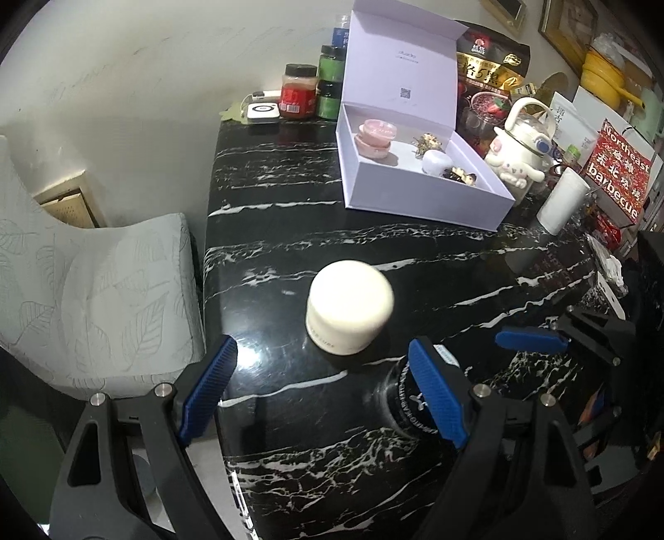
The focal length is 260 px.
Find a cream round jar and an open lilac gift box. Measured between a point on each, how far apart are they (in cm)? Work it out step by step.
Cream round jar: at (349, 307), depth ≈ 14.6 cm
Open lilac gift box: at (418, 173), depth ≈ 24.1 cm
Gap across the image ≈ 14.6 cm
Depth gap = 24.1 - 14.6 = 9.5 cm
Total distance = √(gap across the image² + depth gap²) = √(14.6² + 9.5²) = 17.4 cm
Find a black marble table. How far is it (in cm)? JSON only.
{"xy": [291, 186], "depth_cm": 29.1}
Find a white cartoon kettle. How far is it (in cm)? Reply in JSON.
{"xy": [520, 141], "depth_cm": 26.6}
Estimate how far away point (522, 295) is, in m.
0.237
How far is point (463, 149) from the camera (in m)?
0.371
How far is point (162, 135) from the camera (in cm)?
47.4
